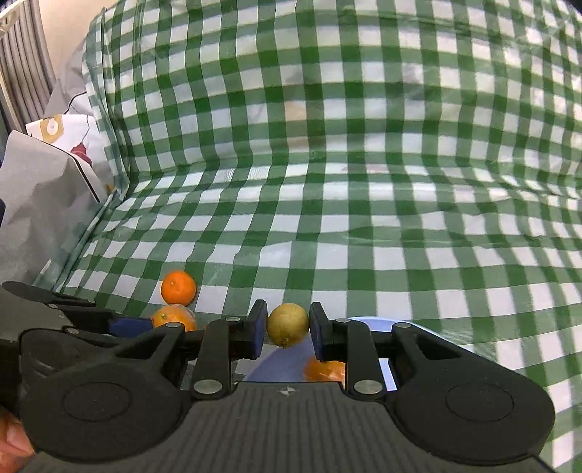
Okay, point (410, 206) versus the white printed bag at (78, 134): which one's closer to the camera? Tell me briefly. Should be point (410, 206).
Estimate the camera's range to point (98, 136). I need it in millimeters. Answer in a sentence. It's roughly 395 mm from the lens.
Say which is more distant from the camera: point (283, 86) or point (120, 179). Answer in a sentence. Point (120, 179) is deeper.
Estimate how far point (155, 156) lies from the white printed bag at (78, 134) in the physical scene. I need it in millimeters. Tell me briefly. Straight line: 182 mm.
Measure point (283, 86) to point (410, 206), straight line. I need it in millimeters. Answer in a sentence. I'd say 259 mm.
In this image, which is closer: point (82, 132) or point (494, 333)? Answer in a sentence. Point (494, 333) is closer to the camera.
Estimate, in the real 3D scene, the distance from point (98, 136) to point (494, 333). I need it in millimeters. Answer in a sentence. The distance is about 661 mm.
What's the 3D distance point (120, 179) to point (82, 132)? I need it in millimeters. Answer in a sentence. They're about 143 mm apart.
